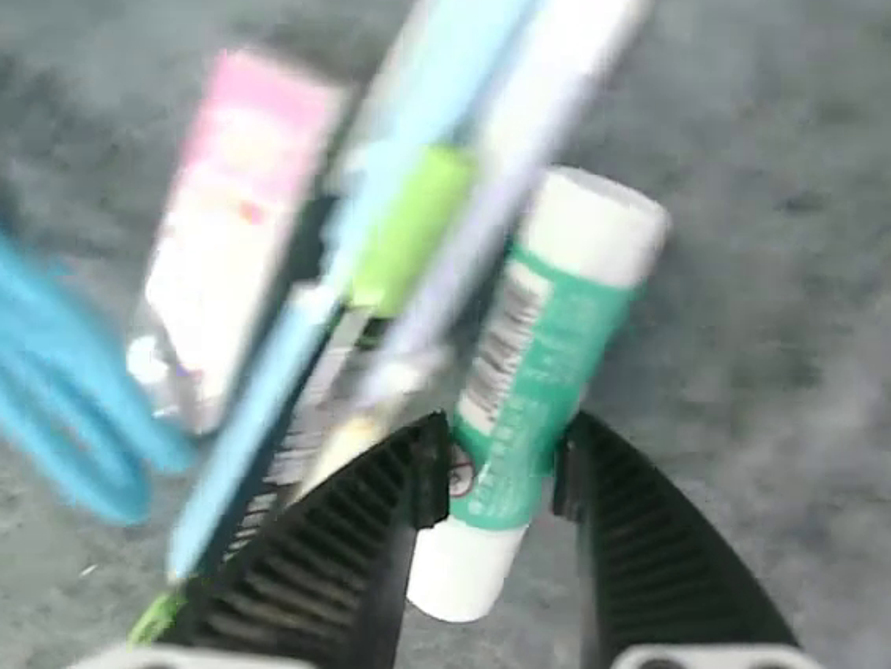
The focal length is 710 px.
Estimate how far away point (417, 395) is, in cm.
12.9
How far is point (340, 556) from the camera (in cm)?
9.3
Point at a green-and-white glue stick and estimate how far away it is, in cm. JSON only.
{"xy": [551, 310], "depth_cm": 10.7}
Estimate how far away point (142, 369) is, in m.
0.11
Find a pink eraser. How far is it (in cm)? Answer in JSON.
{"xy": [221, 216], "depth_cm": 10.1}
